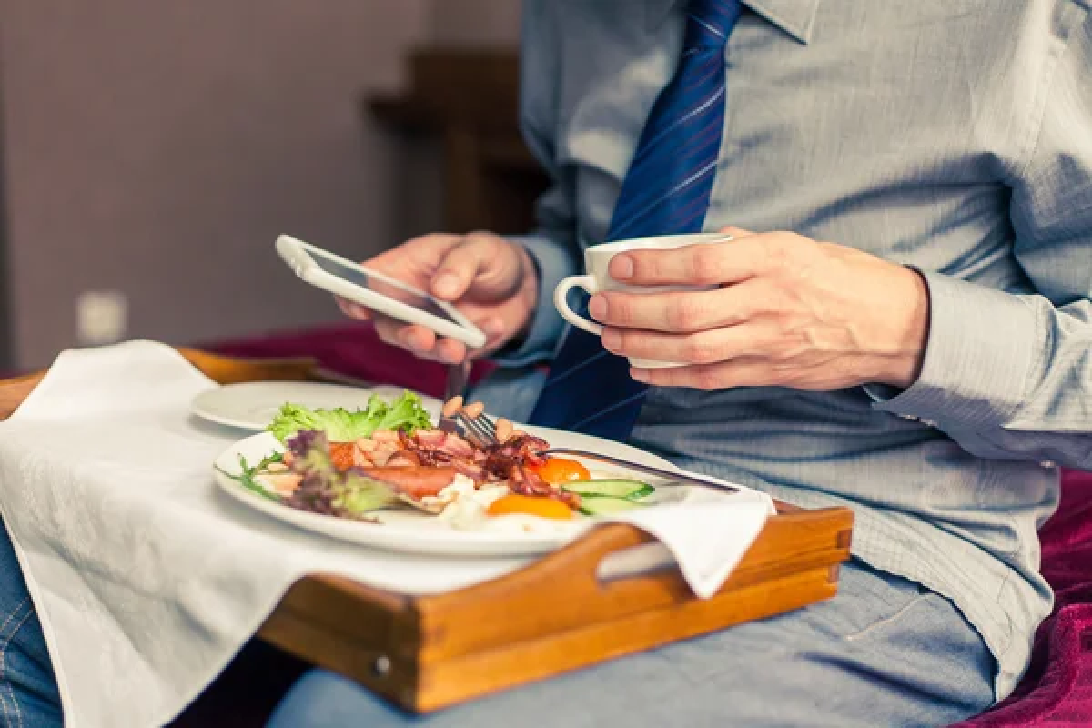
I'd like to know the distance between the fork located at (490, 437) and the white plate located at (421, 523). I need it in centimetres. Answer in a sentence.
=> The white plate located at (421, 523) lies at a distance from the fork located at (490, 437) of about 14.3 centimeters.
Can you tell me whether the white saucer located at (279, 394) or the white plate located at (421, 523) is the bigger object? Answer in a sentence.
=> If the white saucer located at (279, 394) and the white plate located at (421, 523) were placed side by side, the bigger would be the white plate.
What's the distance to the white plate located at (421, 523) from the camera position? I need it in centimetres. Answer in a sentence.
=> The white plate located at (421, 523) lies at roughly 99.0 centimeters from the camera.
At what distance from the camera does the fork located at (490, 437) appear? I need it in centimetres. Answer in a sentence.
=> The distance between the lens and the fork located at (490, 437) is 112.5 centimeters.
